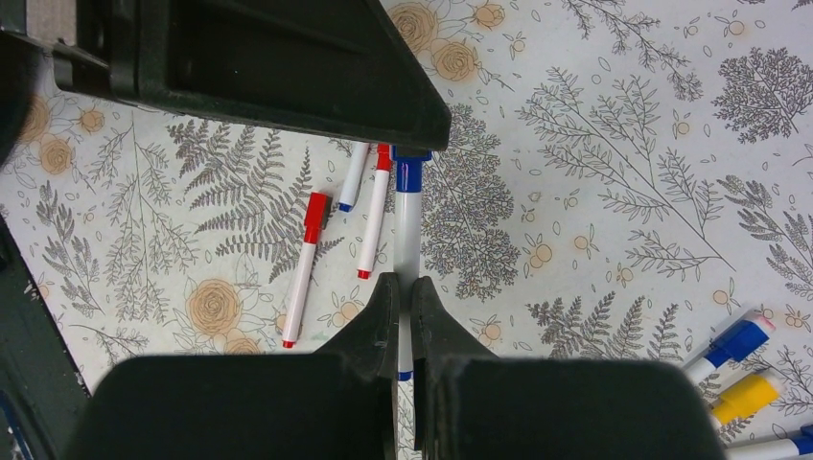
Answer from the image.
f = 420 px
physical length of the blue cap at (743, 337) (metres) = 0.03
